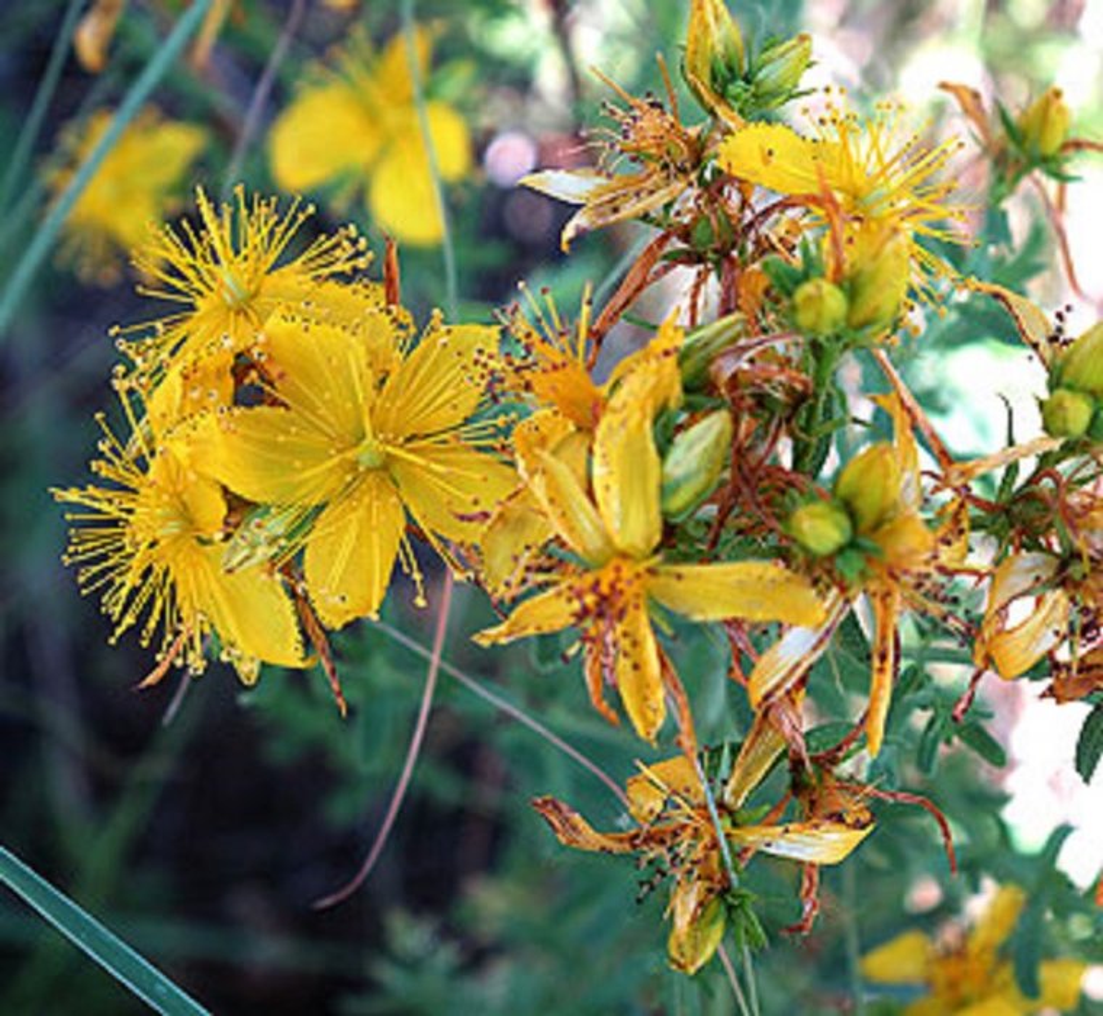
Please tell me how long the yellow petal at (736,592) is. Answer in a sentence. That's around 0.5 inches.
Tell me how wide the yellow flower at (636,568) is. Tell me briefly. 0.9 inches, roughly.
